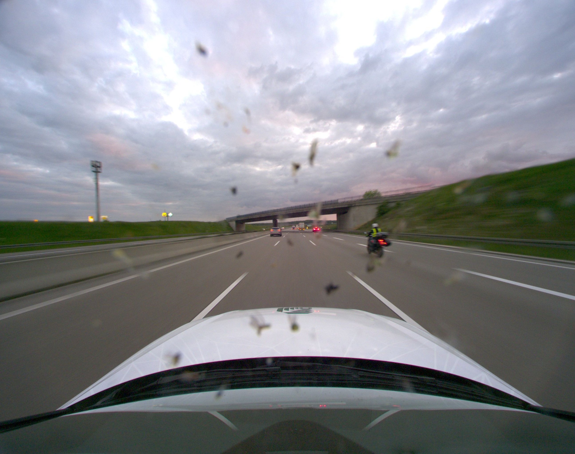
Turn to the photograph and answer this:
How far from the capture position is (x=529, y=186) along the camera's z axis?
57.9 feet

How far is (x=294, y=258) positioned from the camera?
10358 mm

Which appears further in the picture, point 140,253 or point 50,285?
point 140,253

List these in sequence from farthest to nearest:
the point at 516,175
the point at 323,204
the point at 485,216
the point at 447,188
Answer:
the point at 323,204 → the point at 447,188 → the point at 516,175 → the point at 485,216

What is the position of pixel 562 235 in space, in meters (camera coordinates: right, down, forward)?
(14.64, 0.51, 11.61)

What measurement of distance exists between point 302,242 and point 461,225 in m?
14.4

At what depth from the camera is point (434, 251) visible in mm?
12177

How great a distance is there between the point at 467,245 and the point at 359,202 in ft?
118

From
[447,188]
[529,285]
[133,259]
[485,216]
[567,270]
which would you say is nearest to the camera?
[529,285]

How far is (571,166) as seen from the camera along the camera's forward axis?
1650 centimetres

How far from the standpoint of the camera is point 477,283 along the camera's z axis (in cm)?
539

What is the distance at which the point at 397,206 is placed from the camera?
131 ft

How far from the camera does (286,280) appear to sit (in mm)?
6104

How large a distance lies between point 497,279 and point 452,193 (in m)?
26.6

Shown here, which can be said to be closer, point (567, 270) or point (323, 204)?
point (567, 270)

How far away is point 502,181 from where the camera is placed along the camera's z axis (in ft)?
70.5

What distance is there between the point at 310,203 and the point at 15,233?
177 feet

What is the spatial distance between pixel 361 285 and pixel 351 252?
23.0ft

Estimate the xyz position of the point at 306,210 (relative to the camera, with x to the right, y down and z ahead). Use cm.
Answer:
(439, -440, 6421)

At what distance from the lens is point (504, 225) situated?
51.2 feet

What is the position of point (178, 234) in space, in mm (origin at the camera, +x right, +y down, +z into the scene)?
(-26624, 2082, 50561)

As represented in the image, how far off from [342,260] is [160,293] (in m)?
6.96

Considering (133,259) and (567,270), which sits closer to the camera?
(567,270)
